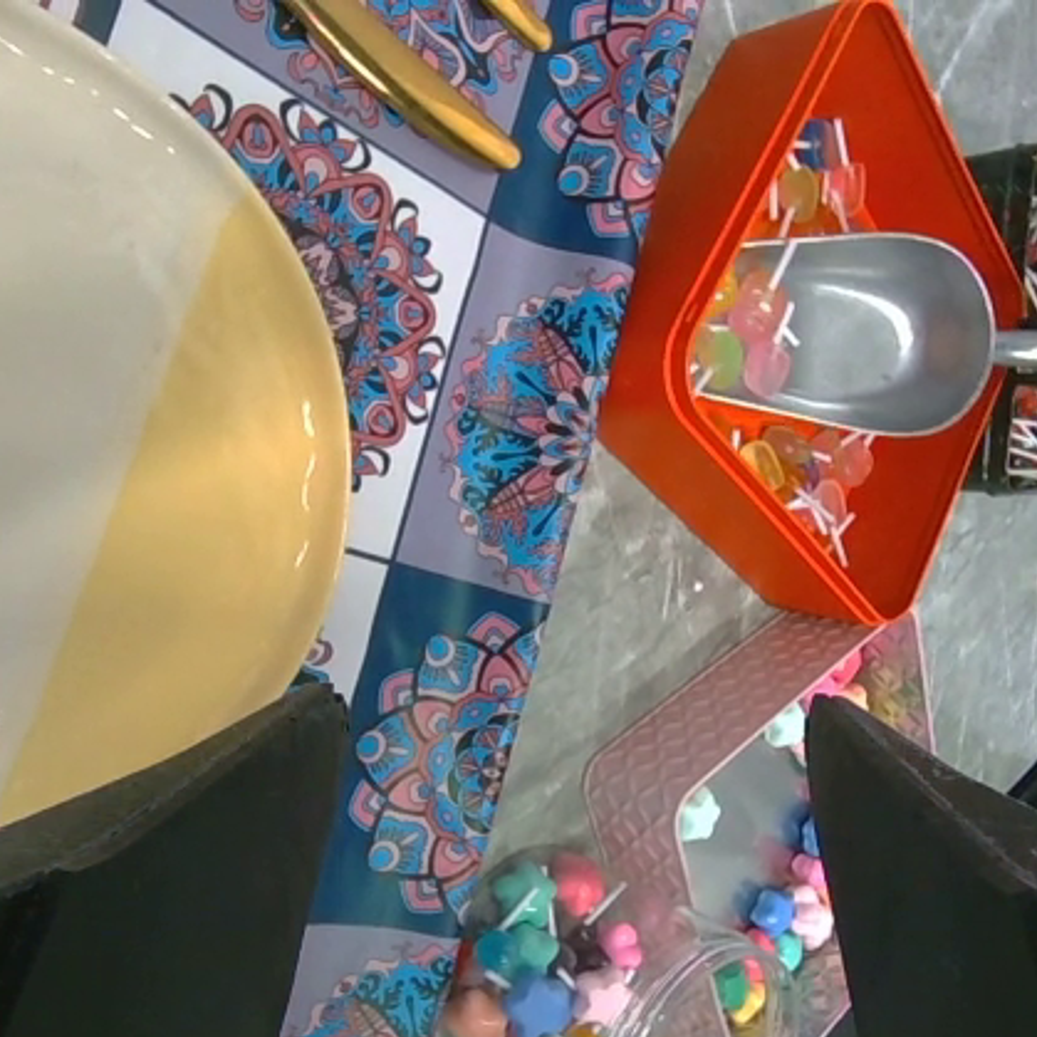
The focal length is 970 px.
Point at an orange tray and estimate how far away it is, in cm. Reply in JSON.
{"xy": [827, 63], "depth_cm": 33.5}
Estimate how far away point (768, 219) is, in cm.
39.3
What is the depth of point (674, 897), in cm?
36.5
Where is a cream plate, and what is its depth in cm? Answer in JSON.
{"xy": [85, 407], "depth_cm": 23.3}
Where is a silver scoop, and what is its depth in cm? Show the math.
Position in the image: (899, 347)
Edges: (916, 434), (953, 249)
Size in pixels = sqrt((953 - 916)^2 + (434 - 249)^2) = 189 px
Actual size ≈ 7.4 cm
Depth = focal length * actual size / size in pixels = 970 * 7.4 / 189 = 38.0 cm
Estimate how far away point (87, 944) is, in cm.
7.8
